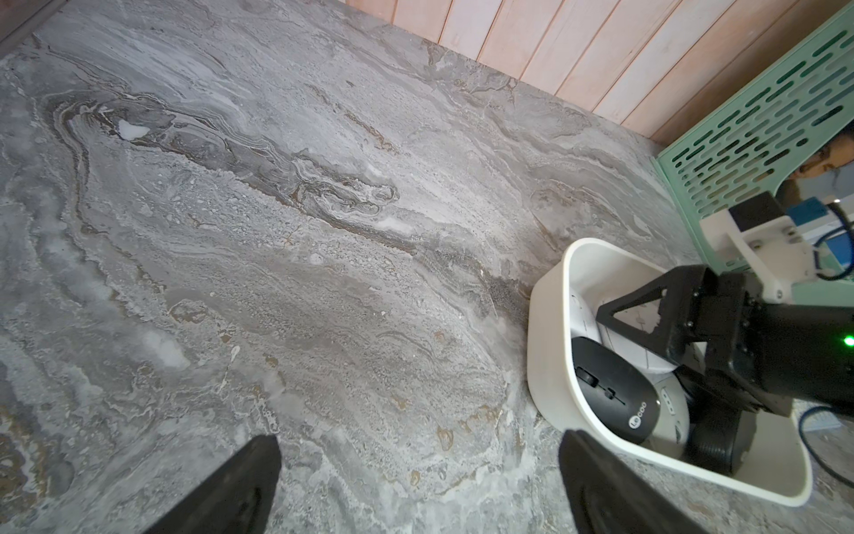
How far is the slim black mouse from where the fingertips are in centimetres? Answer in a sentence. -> The slim black mouse is located 19.2 cm from the end effector's fingertips.
